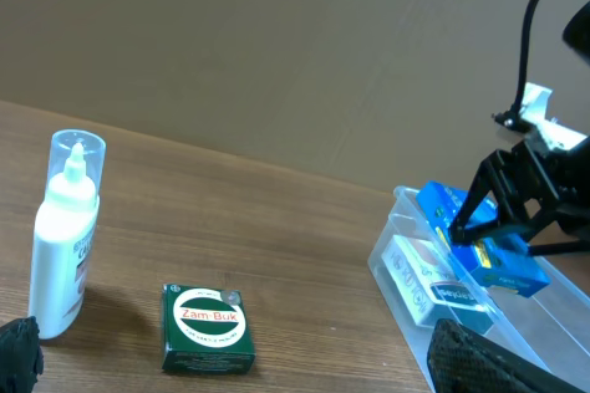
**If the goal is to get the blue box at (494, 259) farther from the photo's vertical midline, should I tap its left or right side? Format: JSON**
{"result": "left"}

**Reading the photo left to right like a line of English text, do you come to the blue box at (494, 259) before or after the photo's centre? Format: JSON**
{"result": "after"}

